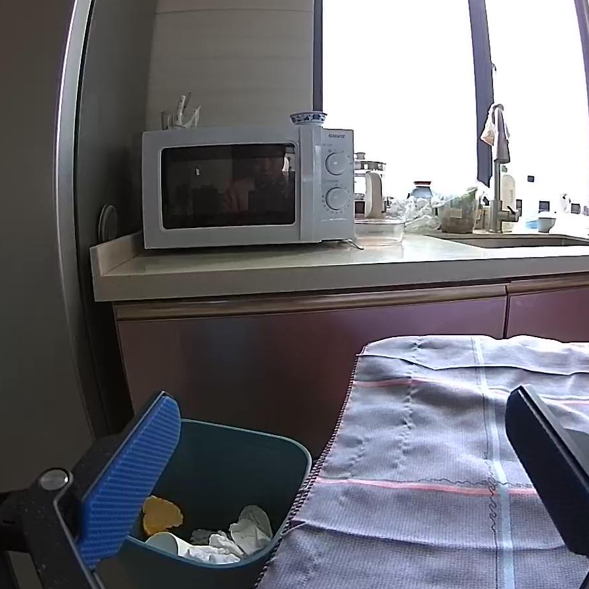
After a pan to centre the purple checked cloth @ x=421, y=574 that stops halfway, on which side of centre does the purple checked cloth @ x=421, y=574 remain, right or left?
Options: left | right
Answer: right
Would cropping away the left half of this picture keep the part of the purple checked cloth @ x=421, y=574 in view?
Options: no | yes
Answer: yes
